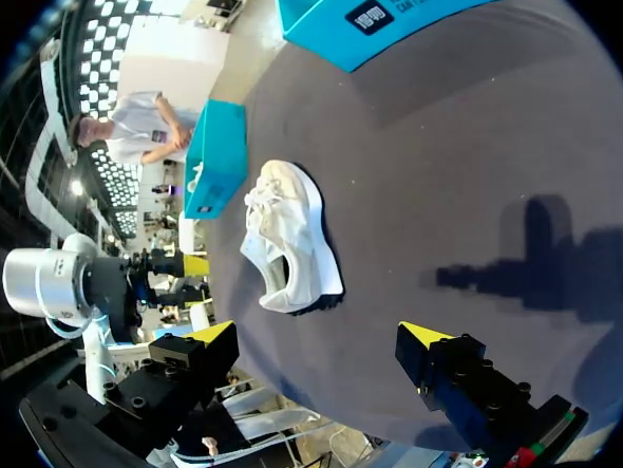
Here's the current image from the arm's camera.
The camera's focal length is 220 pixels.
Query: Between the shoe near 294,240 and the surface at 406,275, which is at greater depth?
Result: The shoe near 294,240
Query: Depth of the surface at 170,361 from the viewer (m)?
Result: 0.061m
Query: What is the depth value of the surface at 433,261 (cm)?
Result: 23.1cm
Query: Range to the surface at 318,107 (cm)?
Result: 38.0cm
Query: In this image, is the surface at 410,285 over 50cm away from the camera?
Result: No
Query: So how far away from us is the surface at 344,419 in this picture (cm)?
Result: 33.0cm
